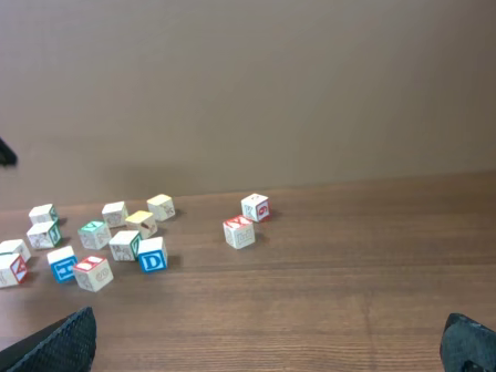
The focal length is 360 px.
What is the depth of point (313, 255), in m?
0.438
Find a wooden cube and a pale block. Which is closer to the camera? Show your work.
Wooden cube: pixel (91, 270), depth: about 41.4 cm
Pale block: pixel (239, 228), depth: about 46.4 cm
Compare the depths: 41.4 < 46.4
Answer: wooden cube
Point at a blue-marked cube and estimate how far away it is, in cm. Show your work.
Location: (153, 249)
Edge pixels: (149, 240), (155, 270)
Span in pixels = sqrt((155 - 149)^2 + (270 - 240)^2) = 31 px
Real span: about 3.8 cm
Distance from the camera = focal length * real span / span in pixels = 360 * 3.8 / 31 = 44.1 cm
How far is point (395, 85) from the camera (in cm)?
55.4
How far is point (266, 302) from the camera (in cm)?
37.2
